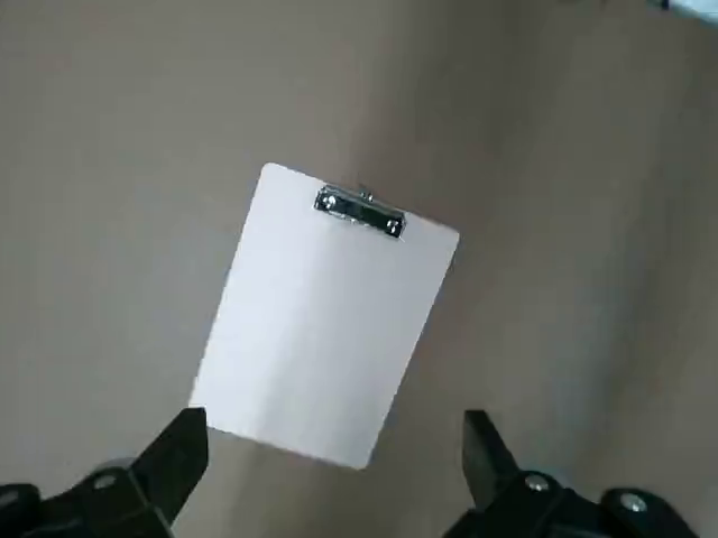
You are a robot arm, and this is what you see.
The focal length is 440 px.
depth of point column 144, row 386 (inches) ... 19
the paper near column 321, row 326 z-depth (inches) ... 19
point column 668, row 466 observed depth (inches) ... 22
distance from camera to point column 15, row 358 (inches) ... 19
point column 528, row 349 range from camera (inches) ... 20
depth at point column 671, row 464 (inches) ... 22
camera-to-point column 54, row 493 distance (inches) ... 20
